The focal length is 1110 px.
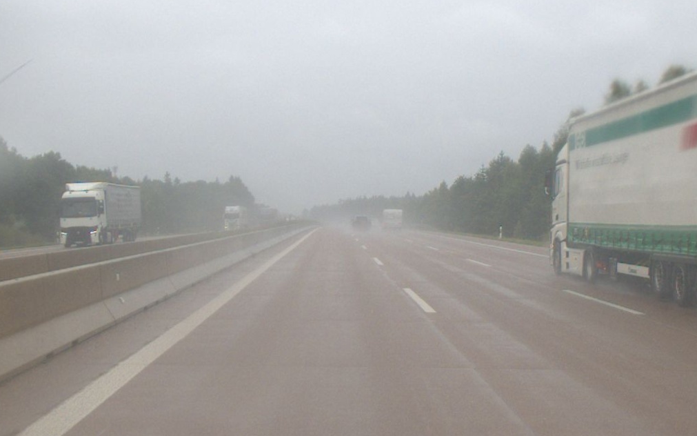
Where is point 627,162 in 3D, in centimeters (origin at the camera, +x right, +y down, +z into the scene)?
(597, -113, 2375)

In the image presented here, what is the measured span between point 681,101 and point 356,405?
13.1 meters

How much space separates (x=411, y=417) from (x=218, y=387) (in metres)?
2.17

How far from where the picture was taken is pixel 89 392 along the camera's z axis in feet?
31.5

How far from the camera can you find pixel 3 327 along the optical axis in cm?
1058

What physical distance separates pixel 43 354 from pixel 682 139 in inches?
514

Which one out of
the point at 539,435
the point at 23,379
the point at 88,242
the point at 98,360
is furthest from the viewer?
the point at 88,242

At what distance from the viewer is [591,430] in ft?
27.2

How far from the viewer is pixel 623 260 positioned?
25402mm

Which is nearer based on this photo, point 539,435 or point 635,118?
point 539,435

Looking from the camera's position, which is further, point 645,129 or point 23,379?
point 645,129

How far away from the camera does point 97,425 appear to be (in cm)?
811

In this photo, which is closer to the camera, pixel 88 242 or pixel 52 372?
pixel 52 372

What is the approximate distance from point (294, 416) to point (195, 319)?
7.97 meters

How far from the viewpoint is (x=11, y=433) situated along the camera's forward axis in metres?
7.86

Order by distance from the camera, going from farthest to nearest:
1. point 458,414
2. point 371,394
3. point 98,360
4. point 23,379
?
point 98,360 → point 23,379 → point 371,394 → point 458,414

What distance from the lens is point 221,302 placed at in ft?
64.0

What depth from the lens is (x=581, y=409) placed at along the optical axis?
9.04 m

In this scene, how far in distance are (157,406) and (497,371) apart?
12.3ft

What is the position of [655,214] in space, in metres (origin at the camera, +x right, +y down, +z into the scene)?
(5.89, -0.07, 21.25)

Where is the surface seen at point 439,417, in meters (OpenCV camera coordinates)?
(0.69, 1.45, 8.50)

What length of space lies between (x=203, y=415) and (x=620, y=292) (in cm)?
1810

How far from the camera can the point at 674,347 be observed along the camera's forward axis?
13.8 metres
